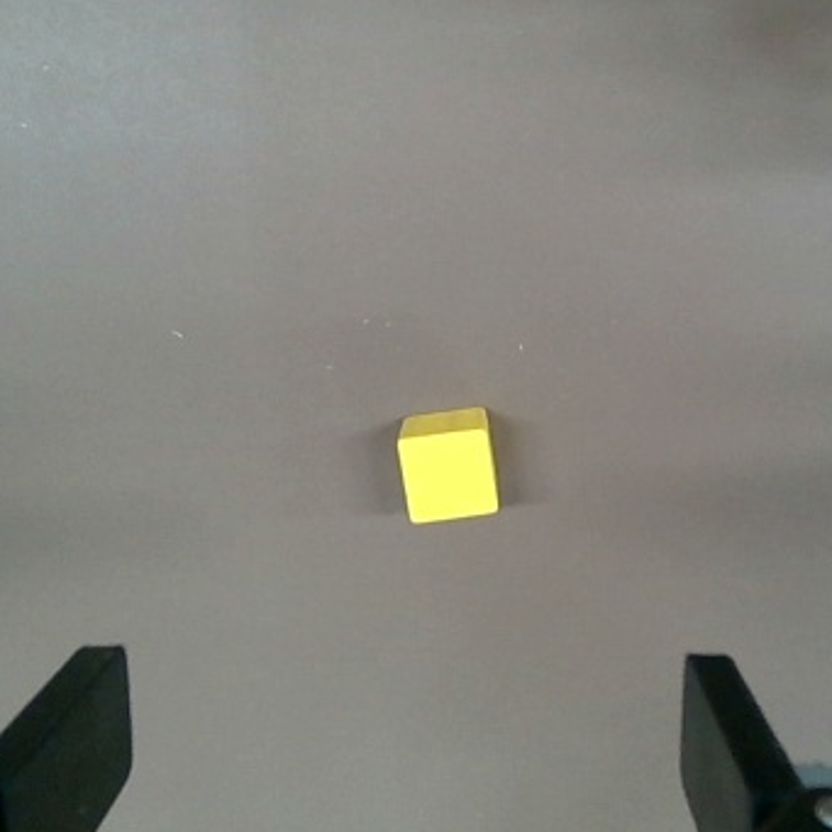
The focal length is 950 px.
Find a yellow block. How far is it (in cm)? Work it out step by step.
Position in the image: (447, 450)
Edge pixels: (440, 412), (455, 518)
Size in pixels = √((455 − 440)² + (518 − 412)²) = 107 px
Actual size ≈ 6.1 cm
Depth = focal length × actual size / size in pixels = 950 × 6.1 / 107 = 54.2 cm
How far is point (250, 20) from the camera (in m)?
0.518
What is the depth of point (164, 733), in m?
0.600
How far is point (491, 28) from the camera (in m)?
0.518
